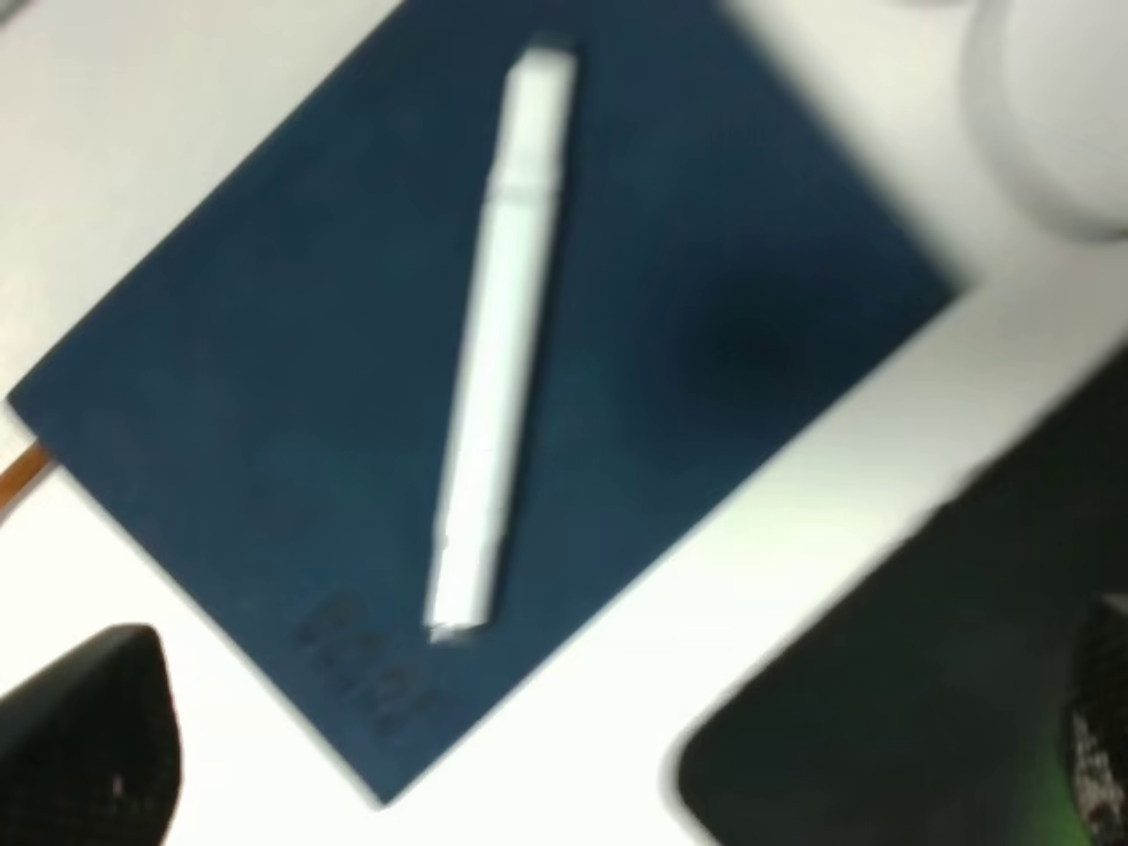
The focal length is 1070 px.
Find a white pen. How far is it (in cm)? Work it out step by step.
Pixel: (503, 353)
Endpoints: (454, 638), (546, 44)
Size in the image = sqrt((546 - 454)^2 + (638 - 44)^2) = 601 px
True size ≈ 17.2 cm
Depth = focal length * true size / size in the image = 1070 * 17.2 / 601 = 30.6 cm
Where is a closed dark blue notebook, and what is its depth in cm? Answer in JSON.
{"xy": [267, 406], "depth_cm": 30.8}
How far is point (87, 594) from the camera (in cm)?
33.6
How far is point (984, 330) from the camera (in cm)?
32.0
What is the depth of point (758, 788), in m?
0.335
